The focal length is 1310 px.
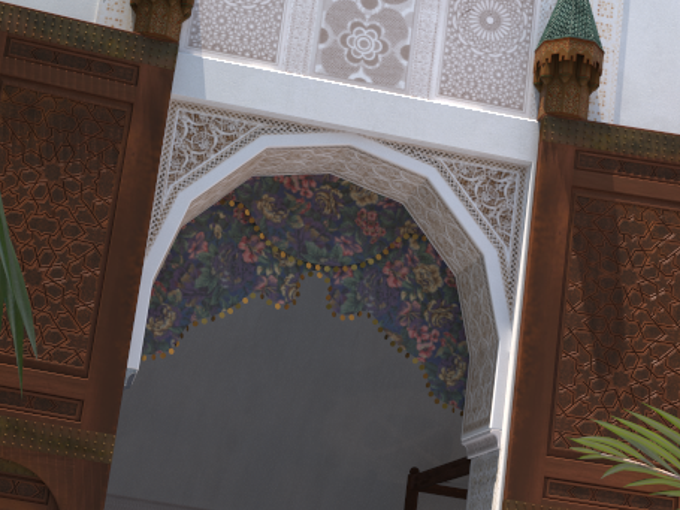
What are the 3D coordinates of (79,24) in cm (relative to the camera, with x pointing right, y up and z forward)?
(-73, 64, 366)

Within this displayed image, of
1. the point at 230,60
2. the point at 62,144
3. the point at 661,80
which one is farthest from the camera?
the point at 661,80

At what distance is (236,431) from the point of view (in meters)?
6.35

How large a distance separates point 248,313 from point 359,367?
617mm

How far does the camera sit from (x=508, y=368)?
3.79 m

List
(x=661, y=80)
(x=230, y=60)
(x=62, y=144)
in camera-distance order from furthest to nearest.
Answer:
(x=661, y=80) > (x=230, y=60) > (x=62, y=144)

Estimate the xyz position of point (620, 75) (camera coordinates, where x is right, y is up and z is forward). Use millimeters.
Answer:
(837, 533, 4112)

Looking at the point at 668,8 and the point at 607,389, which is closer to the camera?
the point at 607,389

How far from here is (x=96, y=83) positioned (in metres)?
3.63

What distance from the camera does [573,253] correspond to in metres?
3.83

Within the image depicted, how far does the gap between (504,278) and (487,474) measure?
1.86 feet

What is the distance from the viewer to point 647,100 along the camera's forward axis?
4112 mm

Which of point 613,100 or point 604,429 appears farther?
point 613,100

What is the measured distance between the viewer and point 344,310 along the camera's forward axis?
13.2 ft

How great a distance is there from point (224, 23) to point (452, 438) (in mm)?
3283

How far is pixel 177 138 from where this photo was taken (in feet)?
12.3

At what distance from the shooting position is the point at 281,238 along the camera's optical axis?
13.2 feet

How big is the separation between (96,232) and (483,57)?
4.25ft

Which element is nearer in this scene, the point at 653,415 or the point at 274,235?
the point at 653,415

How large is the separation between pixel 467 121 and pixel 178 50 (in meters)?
0.87

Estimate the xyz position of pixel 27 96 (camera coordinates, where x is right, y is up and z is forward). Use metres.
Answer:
(-0.85, 0.43, 3.56)

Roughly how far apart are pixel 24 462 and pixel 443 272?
1.48 m

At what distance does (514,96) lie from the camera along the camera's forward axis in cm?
401
